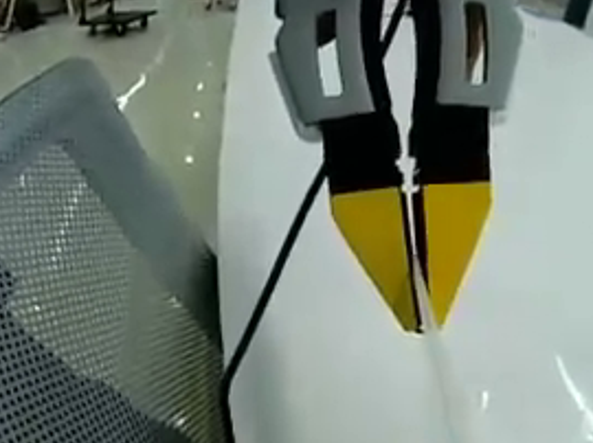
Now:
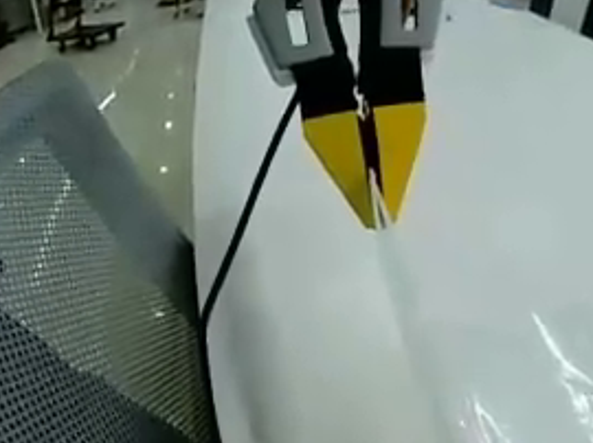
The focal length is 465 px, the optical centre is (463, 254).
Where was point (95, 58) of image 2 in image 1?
[125, 45]
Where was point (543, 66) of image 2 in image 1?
[578, 81]
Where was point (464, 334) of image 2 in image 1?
[491, 371]
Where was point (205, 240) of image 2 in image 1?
[230, 256]
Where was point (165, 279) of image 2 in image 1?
[184, 287]
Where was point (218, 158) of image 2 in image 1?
[242, 165]
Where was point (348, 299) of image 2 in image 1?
[372, 327]
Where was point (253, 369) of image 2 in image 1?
[270, 399]
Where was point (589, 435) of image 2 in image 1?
out of view
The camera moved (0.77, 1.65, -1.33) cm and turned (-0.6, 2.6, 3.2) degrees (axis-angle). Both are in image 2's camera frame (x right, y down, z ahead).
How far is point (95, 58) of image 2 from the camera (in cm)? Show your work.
Match in image 1: (125, 45)
Lens distortion: too large to triangulate
Estimated depth ≈ 261.2 cm
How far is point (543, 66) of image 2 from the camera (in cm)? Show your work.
Match in image 1: (578, 81)
Lens distortion: too large to triangulate
Estimated depth ≈ 89.6 cm
